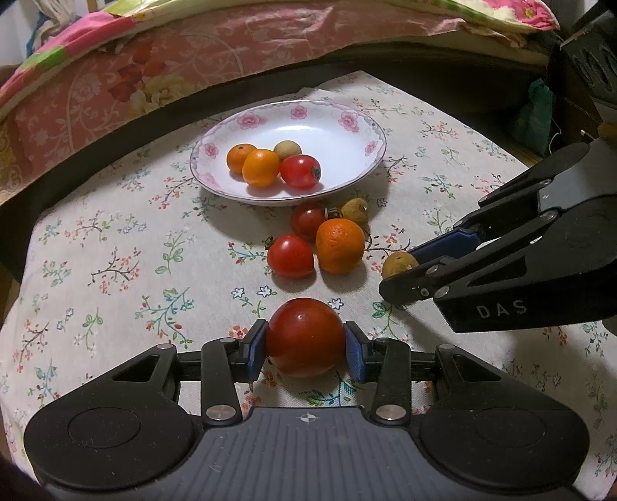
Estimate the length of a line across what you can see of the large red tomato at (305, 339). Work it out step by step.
Actual span ≈ 3.8 cm
Opposite edges: (305, 298), (305, 376)
Span in the image = 376 - 298 = 78 px
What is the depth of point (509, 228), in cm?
13.5
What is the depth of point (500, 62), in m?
0.556
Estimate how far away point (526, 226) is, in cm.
8.9
